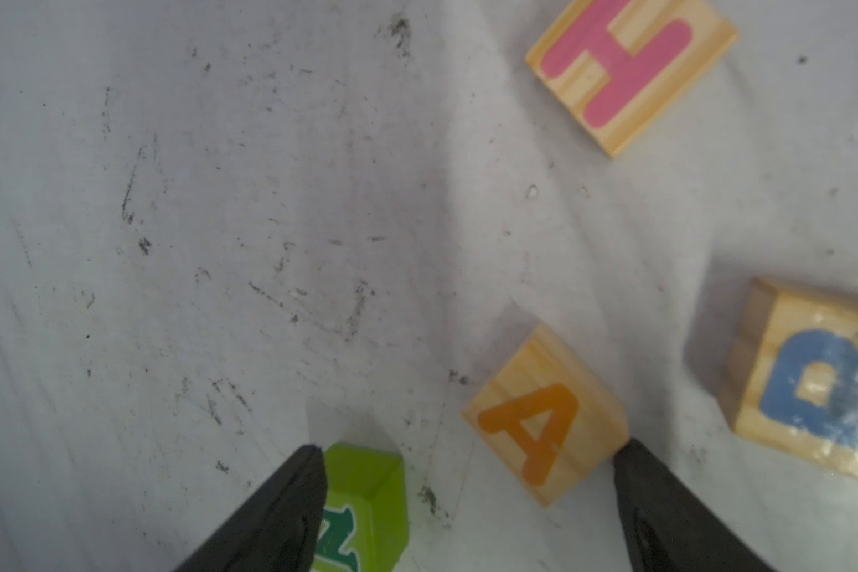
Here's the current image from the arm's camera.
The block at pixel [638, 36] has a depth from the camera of 7.5 cm.
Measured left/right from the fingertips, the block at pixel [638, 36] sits 3.4 cm to the right.
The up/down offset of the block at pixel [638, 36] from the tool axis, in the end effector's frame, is 9.0 cm up.
